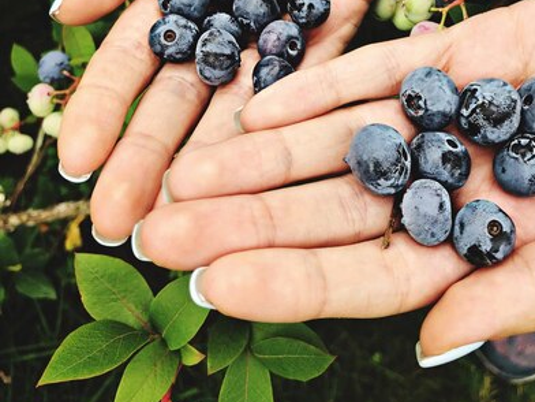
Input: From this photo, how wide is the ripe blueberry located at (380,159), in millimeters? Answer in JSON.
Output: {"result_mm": 18}
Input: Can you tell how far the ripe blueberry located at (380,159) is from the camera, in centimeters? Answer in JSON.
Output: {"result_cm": 30.6}
